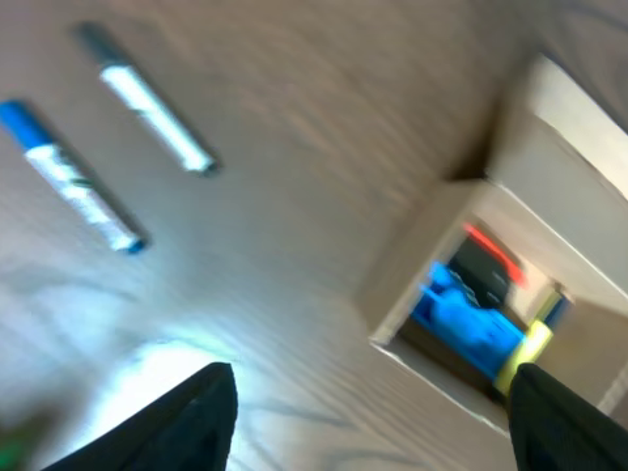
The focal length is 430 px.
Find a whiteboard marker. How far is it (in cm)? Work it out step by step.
Pixel: (45, 155)
Endpoints: (0, 103), (131, 253)
Span in pixels = √((131 − 0)² + (253 − 103)²) = 199 px
True span ≈ 14.2 cm
Distance = focal length × true span ÷ span in pixels = 430 × 14.2 ÷ 199 = 30.7 cm
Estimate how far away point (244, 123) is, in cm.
34.7
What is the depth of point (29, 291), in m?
0.33
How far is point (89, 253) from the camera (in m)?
0.34
